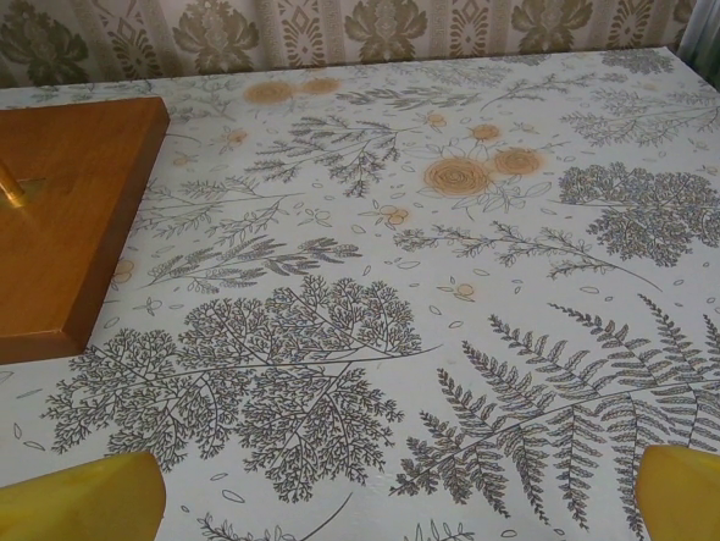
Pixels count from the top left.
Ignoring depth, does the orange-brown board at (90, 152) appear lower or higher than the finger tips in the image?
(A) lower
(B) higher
B
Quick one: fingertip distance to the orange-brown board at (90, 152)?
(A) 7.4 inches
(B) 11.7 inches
B
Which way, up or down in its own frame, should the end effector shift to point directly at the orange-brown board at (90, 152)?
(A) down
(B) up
B
